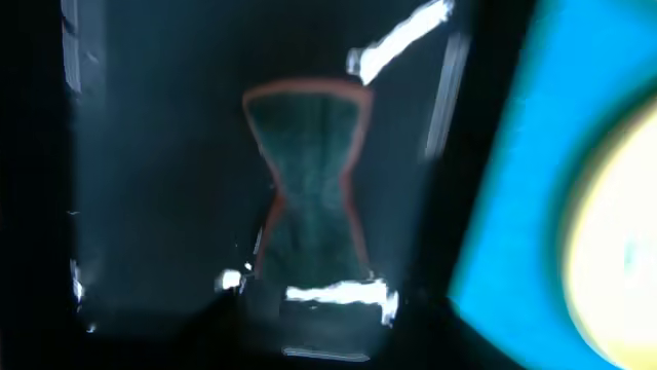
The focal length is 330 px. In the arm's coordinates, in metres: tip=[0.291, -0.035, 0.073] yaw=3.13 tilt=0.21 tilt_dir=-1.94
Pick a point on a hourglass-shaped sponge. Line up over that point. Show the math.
Hourglass-shaped sponge: pixel (309, 175)
Where the gripper would land: (317, 219)
Error right in the picture ≈ -0.003 m
Error up in the picture ≈ 0.021 m
Picture right, in the arm's axes = (cos(yaw), sin(yaw)) = (cos(3.13), sin(3.13)) = (-1.000, 0.012)
Picture up, in the arm's axes = (-sin(yaw), cos(yaw)) = (-0.012, -1.000)
Move = error right · picture right + error up · picture up = -0.003 · (-1.000, 0.012) + 0.021 · (-0.012, -1.000) = (0.003, -0.021) m
Goal = tip + move = (0.291, -0.035) + (0.003, -0.021) = (0.294, -0.056) m
Distance to move = √(0.003² + (-0.021)²) = 0.021 m
Lined up already (within 0.02 m)? 0.021 ≥ 0.02, so no
